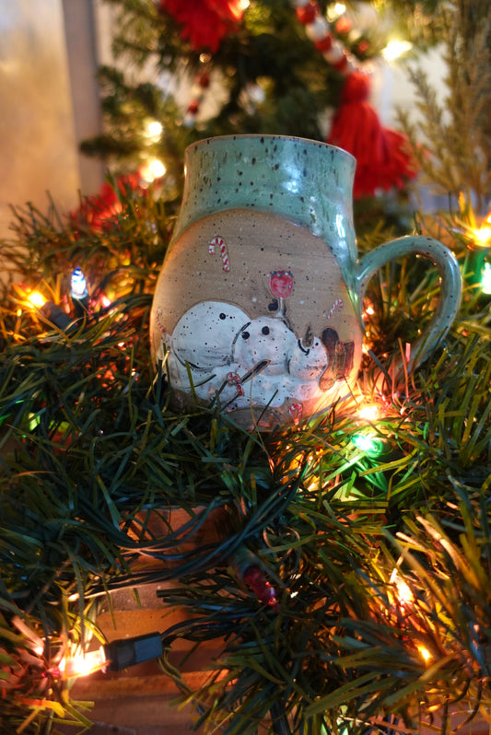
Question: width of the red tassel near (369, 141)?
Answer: About 1.9 inches.

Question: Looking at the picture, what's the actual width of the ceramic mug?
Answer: The ceramic mug: about 4.4 inches.

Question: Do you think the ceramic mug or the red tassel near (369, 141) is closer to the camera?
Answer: The ceramic mug is nearer the lens.

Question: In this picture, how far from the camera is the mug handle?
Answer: Around 10.5 inches.

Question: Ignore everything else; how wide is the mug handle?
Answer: It's about 1.7 inches across.

